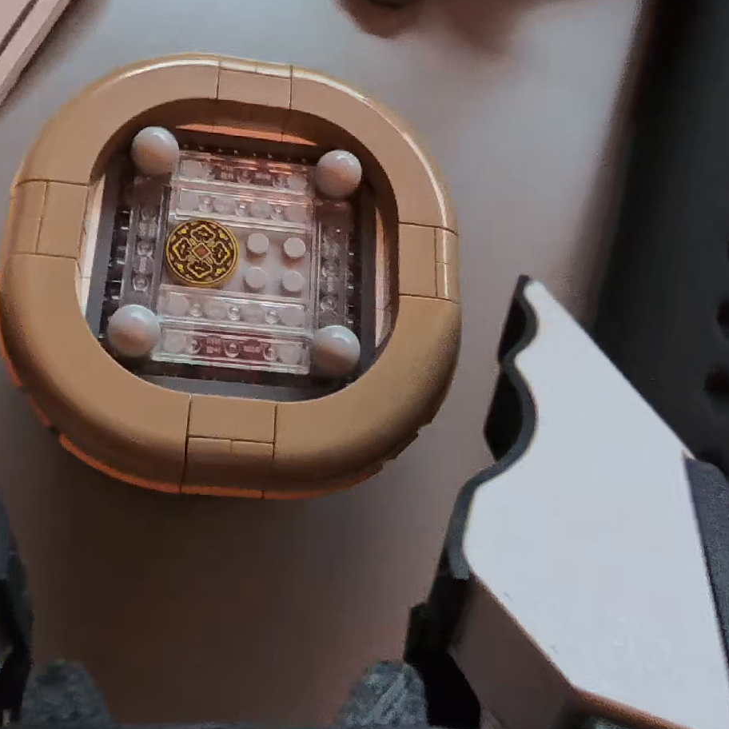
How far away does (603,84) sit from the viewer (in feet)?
0.780

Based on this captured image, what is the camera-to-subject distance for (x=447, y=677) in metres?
0.170

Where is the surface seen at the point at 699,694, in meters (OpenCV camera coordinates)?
(0.029, 0.030, 0.068)

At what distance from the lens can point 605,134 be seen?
0.761 feet

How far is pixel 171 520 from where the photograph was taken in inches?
6.23

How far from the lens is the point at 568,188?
0.728ft

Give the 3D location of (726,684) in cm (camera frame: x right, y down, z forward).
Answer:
(3.2, 2.9, 6.9)

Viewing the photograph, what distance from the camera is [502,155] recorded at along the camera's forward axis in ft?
0.714

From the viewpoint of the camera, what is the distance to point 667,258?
20.2cm

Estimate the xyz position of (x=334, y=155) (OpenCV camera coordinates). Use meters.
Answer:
(-0.008, -0.046, 0.138)

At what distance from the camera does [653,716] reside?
2.59 inches

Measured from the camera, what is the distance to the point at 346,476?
0.124 m
